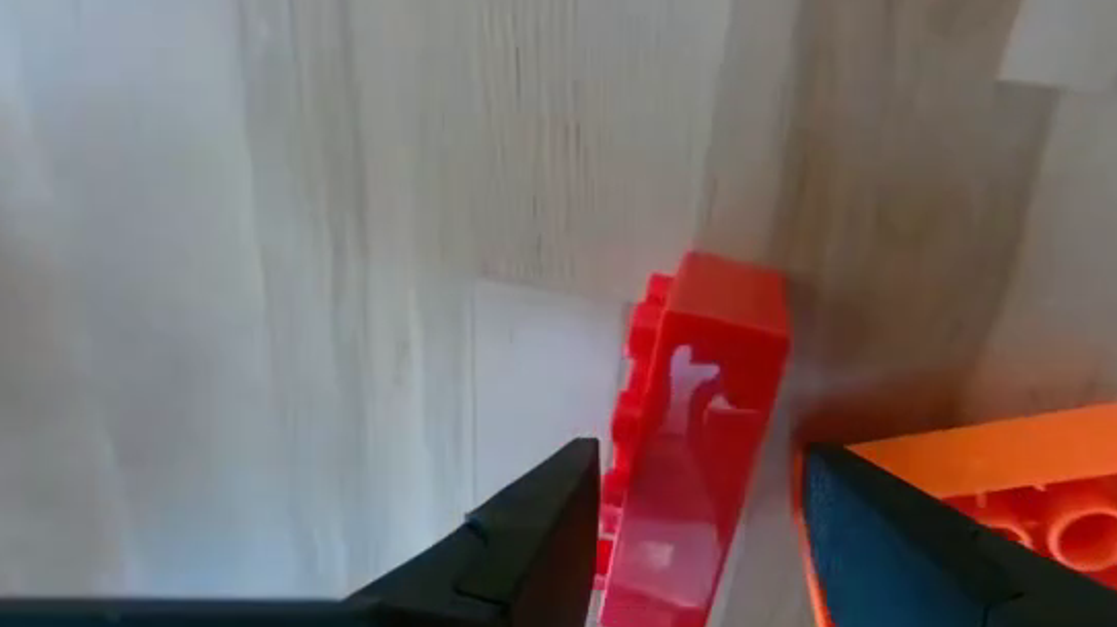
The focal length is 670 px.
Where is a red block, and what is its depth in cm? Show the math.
Location: (708, 329)
Edge pixels: (612, 429), (752, 466)
Apparent size = sqrt((752 - 612)^2 + (466 - 429)^2) = 145 px
Real size ≈ 2.3 cm
Distance from the camera = focal length * real size / apparent size = 670 * 2.3 / 145 = 10.6 cm
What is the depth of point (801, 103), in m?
0.11
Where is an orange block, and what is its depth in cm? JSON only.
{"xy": [1083, 482], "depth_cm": 11.4}
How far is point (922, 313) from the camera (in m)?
0.12
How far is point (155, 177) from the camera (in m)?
0.14
